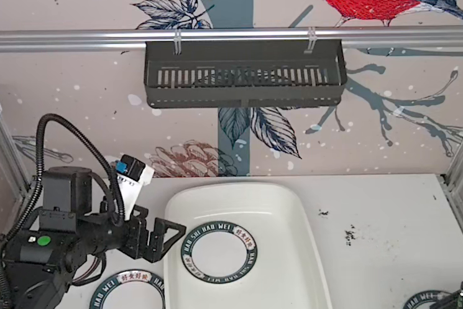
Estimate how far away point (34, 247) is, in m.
0.546
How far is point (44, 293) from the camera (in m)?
0.515
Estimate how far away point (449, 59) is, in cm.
100.9
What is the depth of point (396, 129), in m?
1.154
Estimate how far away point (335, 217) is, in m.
1.156
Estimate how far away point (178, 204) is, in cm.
108.1
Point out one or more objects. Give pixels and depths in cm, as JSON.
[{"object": "green rim plate", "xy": [128, 306], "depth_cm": 100.9}]
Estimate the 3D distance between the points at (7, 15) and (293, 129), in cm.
70.0
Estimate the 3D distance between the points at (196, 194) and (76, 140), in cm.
45.9
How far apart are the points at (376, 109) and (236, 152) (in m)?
0.368
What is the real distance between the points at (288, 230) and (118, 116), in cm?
50.9
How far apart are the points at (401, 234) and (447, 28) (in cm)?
47.1
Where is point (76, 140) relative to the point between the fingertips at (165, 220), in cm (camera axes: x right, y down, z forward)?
-11.6, -11.7, -11.8
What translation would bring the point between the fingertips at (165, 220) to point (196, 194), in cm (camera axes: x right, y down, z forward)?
4.0, -6.2, 31.0
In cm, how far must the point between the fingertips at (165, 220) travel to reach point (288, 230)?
42.7
